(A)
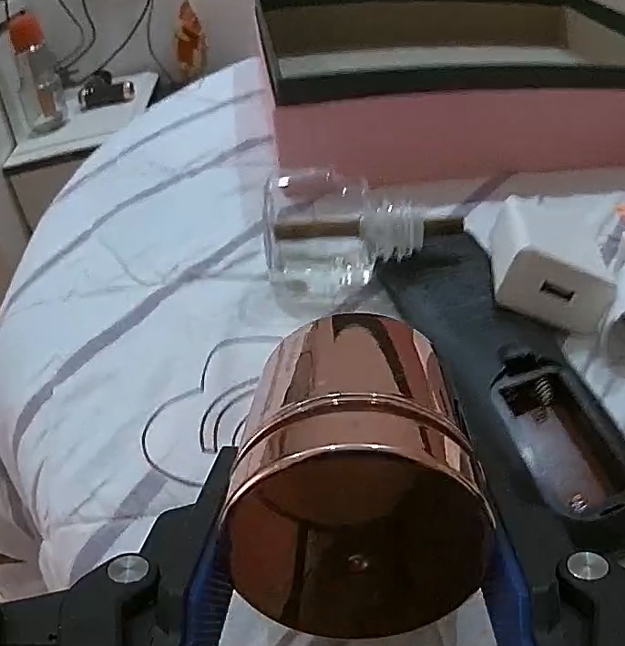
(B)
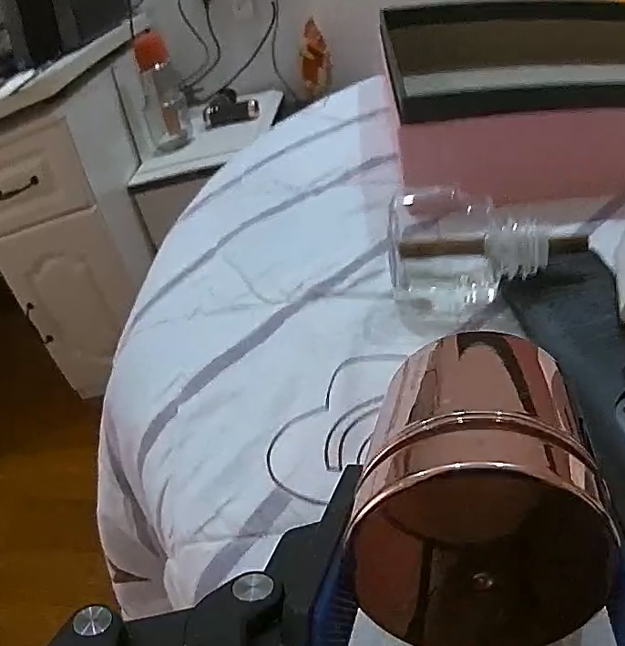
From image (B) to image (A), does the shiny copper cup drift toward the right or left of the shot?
left
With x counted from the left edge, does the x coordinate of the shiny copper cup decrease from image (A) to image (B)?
no
